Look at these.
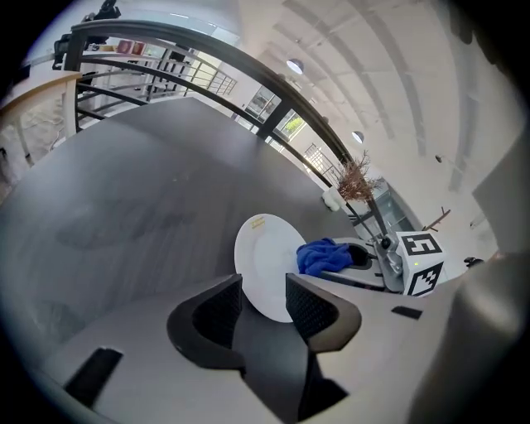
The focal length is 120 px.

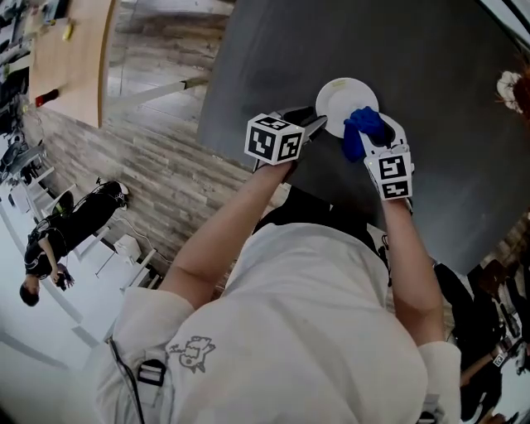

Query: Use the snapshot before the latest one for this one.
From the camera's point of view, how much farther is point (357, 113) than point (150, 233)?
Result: 319.6 cm.
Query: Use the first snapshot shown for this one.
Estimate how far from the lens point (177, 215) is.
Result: 13.3 cm.
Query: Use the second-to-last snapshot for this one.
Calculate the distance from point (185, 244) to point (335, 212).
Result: 65.4 cm.
